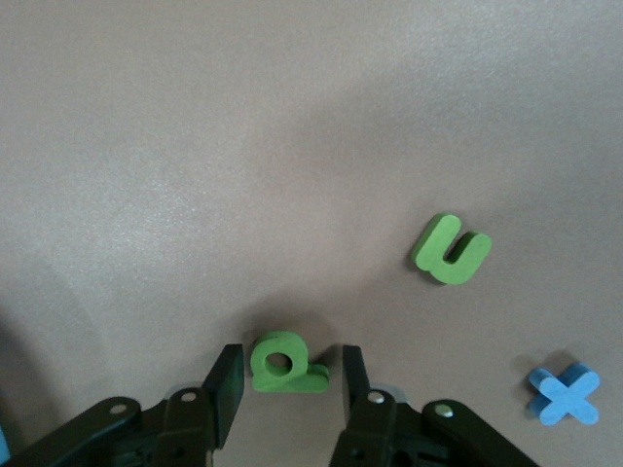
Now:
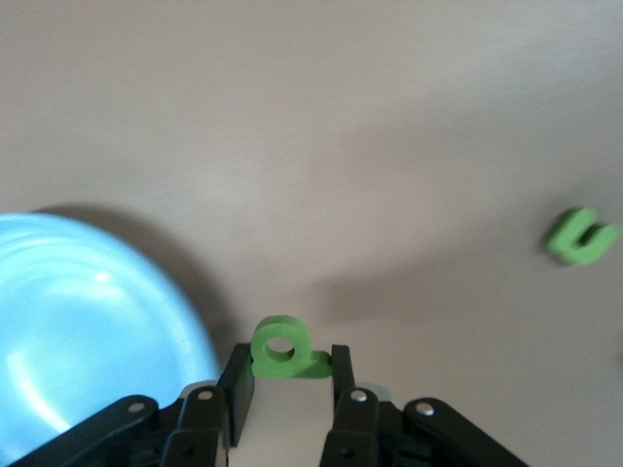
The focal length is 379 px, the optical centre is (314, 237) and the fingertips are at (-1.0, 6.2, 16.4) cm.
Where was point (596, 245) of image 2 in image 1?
[467, 260]
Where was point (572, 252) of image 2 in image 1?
[442, 269]
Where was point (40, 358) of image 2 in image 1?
out of view
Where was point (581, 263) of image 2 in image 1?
[454, 283]
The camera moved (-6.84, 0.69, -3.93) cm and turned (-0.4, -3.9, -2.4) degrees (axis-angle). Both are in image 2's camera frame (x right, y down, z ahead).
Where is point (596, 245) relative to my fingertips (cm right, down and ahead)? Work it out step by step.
In image 1: (467, 260)
Lens distortion: small
Corrected for the turn = (467, 260) rotated by (0.4, 3.9, 2.4) degrees = (497, 265)
Shift in x = 497 - 596 = -99 px
Pixels from centre = 497 - 314 = 183 px
Depth = (focal length · move right - pixels from centre · move ahead) / shift = (379 · (-6.84) - 183 · (-3.93)) / (-99) = (-2592.36 - (-719.19)) / (-99) = -1873.17 / (-99) = 18.9 cm
Right of the camera = (x - centre x) · depth / focal length = (596 - 314) · 18.9 / 379 = 14.1 cm
Down from the camera = (y - centre y) · depth / focal length = (245 - 237) · 18.9 / 379 = 0.4 cm
From the fingertips = (right, down, depth) - fingertips = (14.1, 0.4, 18.9) - (-1.0, 6.2, 16.4) = (15.1, -5.8, 2.5) cm
Between the fingers? no
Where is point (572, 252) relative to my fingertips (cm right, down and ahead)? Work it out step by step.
In image 1: (442, 269)
Lens distortion: small
Corrected for the turn = (442, 269) rotated by (0.4, 3.9, 2.4) degrees = (470, 273)
Shift in x = 470 - 572 = -102 px
Pixels from centre = 470 - 314 = 156 px
Depth = (focal length · move right - pixels from centre · move ahead) / shift = (379 · (-6.84) - 156 · (-3.93)) / (-102) = (-2592.36 - (-613.08)) / (-102) = -1979.28 / (-102) = 19.4 cm
Right of the camera ≈ 13.4 cm
Down from the camera ≈ 0.8 cm
From the fingertips = (right, down, depth) - fingertips = (13.4, 0.8, 19.4) - (-1.0, 6.2, 16.4) = (14.4, -5.4, 3.0) cm
Between the fingers? no
